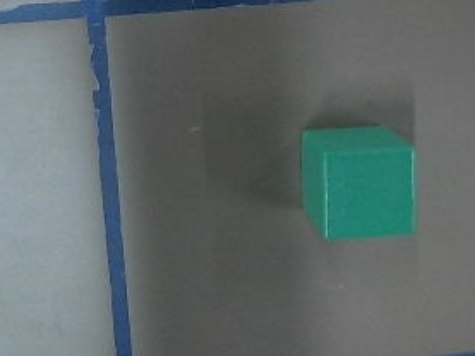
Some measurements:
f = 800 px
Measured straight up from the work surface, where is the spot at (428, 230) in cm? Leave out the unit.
0.0
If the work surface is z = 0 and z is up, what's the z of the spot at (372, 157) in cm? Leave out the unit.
4.9
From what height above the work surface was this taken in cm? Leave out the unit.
43.8
